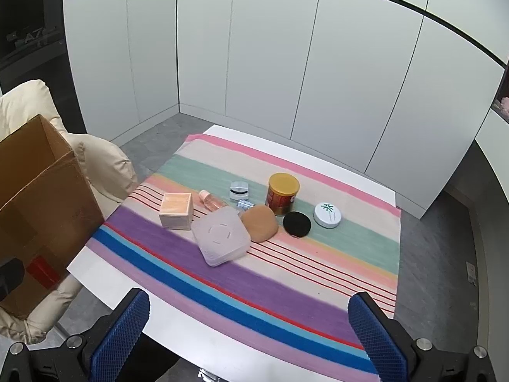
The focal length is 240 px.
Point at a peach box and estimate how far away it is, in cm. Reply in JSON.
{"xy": [176, 210], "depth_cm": 38.6}
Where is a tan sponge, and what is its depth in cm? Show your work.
Location: (259, 219)
Edges: (252, 206), (268, 239)
Apparent span = sqrt((268 - 252)**2 + (239 - 206)**2) = 37 px
True span ~ 6.3 cm
Depth = focal length * true span / apparent span = 240 * 6.3 / 37 = 40.9 cm
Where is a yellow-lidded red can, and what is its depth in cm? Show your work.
Location: (282, 194)
Edges: (279, 216), (286, 173)
Apparent span = sqrt((286 - 279)**2 + (216 - 173)**2) = 44 px
True span ~ 8.3 cm
Depth = focal length * true span / apparent span = 240 * 8.3 / 44 = 45.3 cm
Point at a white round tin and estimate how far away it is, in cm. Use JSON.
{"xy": [327, 214], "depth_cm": 44.9}
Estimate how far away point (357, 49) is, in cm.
77.4
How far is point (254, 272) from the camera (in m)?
0.377
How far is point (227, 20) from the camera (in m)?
0.957
